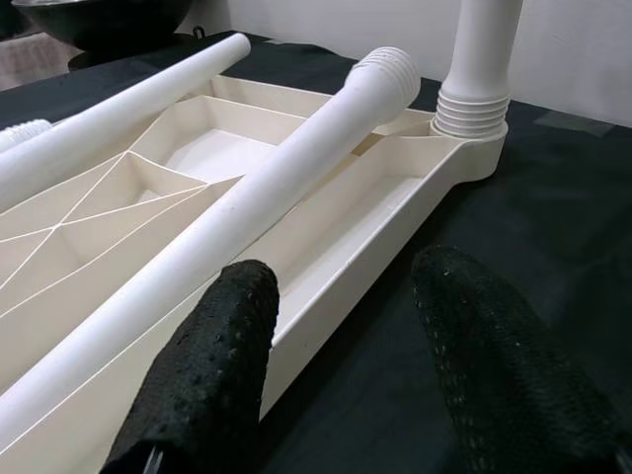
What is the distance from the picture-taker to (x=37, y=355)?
0.667 ft

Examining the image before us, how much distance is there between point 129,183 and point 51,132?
7.6cm

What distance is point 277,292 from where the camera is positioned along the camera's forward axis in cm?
10.1

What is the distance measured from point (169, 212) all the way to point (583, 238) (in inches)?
10.13

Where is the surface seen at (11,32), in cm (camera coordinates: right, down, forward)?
(-67.3, -45.8, 86.8)

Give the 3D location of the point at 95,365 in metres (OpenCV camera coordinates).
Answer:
(-0.102, 0.055, 0.182)

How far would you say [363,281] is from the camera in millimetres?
218

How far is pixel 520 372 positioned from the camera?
0.200ft

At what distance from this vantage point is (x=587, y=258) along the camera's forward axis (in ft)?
0.779

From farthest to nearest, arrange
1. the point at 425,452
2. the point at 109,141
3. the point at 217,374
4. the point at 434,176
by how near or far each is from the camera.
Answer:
the point at 109,141
the point at 434,176
the point at 425,452
the point at 217,374

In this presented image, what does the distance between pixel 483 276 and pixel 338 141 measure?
191 mm

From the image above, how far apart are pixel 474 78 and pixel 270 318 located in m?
0.250

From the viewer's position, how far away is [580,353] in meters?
0.190

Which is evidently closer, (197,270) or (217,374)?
(217,374)

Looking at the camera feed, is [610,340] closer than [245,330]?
No

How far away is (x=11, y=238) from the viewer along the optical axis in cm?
27.2

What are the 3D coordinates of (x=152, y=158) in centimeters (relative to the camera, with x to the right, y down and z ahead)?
(-15.2, -7.6, 36.1)

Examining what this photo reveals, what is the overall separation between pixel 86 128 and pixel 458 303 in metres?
0.354

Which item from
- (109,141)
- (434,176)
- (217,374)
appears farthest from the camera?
(109,141)

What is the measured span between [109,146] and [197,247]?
0.201 meters

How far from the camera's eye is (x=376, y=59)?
0.940 ft

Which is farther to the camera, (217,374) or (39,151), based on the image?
(39,151)

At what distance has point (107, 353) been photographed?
0.607ft
